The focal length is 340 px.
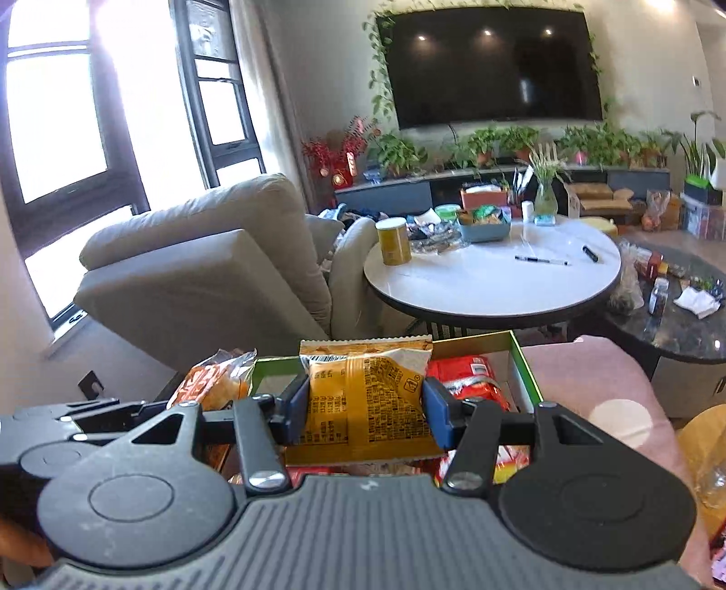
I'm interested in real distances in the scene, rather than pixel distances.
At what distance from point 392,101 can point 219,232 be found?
79.19 inches

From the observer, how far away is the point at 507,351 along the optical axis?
0.31 meters

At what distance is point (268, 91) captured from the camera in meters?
1.83

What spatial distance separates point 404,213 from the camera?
86.69 inches

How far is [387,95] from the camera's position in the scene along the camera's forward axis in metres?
2.01

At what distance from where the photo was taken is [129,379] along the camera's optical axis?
38.26 inches

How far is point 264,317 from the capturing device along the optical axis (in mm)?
560

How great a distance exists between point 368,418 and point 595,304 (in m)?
0.68

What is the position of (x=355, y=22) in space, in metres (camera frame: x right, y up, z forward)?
(-0.071, 1.956, 1.757)

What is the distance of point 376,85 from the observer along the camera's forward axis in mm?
1988

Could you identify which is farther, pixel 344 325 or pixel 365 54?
pixel 365 54

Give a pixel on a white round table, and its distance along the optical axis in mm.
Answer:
(490,282), 719 mm

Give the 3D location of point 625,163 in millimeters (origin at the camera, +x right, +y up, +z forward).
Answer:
(1832, 981, 1699)

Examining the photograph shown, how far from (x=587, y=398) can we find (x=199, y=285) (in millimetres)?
543

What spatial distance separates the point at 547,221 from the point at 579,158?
4.671 feet

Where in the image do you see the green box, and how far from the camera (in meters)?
[522, 363], 0.265 meters

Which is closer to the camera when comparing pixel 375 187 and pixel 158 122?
pixel 158 122

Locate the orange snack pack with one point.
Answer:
(213, 386)

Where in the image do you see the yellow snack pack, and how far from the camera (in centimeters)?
(368, 400), 12.4 centimeters

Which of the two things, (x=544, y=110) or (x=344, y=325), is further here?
(x=544, y=110)

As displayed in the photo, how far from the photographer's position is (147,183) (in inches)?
48.72
